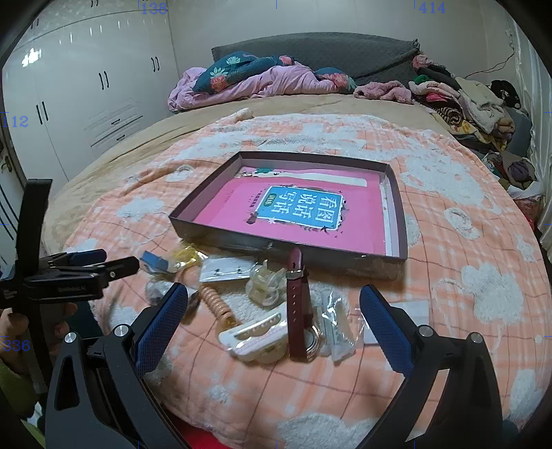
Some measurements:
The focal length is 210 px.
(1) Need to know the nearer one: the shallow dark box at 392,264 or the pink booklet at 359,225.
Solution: Pretty sure it's the shallow dark box.
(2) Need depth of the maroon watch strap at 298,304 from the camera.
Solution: Approximately 17.1 cm.
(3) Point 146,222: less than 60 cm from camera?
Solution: Yep.
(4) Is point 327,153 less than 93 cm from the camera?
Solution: Yep.
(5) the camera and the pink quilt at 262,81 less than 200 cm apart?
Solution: Yep.
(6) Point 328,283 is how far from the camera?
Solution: Somewhere near 22.5 cm.
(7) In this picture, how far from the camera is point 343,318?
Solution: Somewhere near 18.5 cm.
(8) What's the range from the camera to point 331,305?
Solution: Point 331,305 sits about 18.7 cm away.
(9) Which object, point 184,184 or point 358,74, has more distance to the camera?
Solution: Point 358,74 is the farther one.
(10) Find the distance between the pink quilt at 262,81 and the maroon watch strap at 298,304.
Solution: Roughly 158.6 cm in a straight line.
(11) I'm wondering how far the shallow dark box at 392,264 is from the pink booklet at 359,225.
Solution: ~9.8 cm
